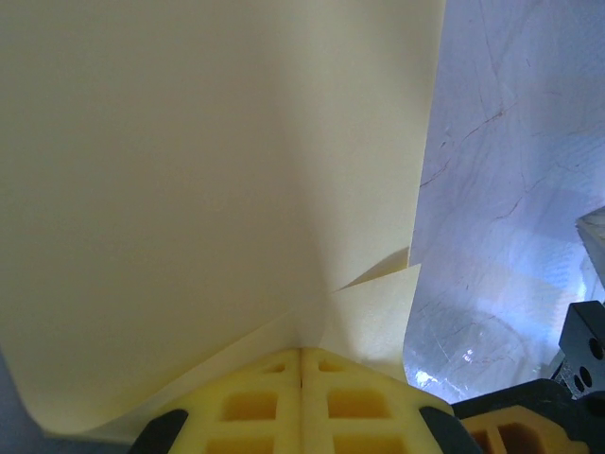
How far must the end effector travel sideways and vertically to aim directly at the flimsy yellow square paper sheet at x=189, y=189? Measure in centimeters.

left 1.9 and up 5.1

